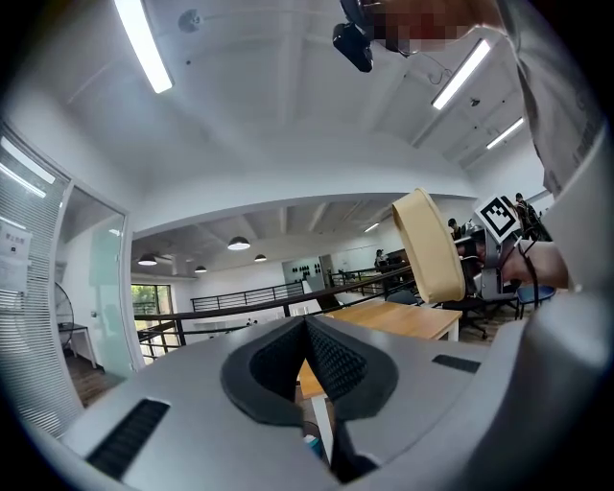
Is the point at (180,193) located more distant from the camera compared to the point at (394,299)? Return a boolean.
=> true
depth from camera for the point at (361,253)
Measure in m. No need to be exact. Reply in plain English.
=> That's 7.5 m.
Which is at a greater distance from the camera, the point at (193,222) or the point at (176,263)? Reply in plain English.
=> The point at (176,263).
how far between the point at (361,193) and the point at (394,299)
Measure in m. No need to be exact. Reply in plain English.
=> It comes to 1.4 m.
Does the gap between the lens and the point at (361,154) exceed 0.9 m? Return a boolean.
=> true
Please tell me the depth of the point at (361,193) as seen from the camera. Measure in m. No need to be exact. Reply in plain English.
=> 1.9 m from the camera.
